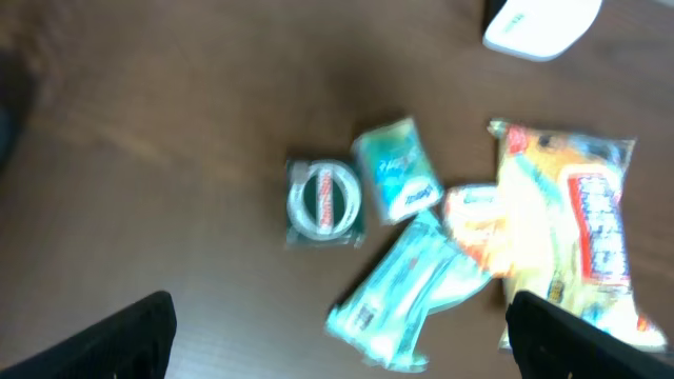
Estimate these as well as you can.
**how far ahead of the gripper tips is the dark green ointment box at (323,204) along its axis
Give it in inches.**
Approx. 6.4in.

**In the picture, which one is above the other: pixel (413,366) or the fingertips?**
The fingertips.

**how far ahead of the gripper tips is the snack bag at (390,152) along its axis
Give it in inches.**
Approx. 7.3in.

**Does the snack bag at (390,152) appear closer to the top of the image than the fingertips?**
Yes.

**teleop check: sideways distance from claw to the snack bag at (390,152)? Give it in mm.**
Right by 40mm.

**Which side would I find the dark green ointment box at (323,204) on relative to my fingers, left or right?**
Left.

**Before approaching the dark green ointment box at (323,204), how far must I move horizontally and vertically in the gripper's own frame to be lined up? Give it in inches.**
Left by 0.5in, down by 2.1in.

